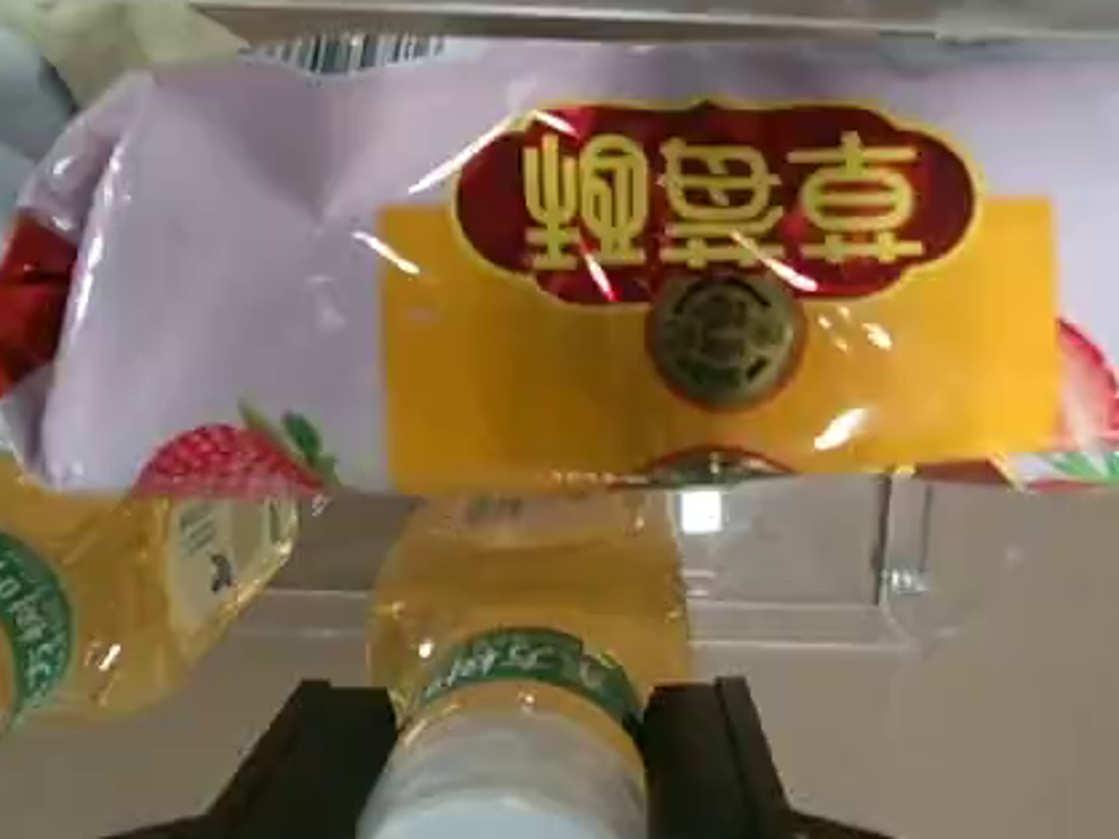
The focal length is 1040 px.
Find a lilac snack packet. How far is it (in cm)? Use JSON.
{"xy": [687, 295], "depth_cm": 12.3}
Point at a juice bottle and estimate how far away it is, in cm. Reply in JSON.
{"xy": [514, 802], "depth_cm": 10.7}
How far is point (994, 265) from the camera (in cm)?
12.3
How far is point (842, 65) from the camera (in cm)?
12.9
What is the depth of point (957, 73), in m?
0.129
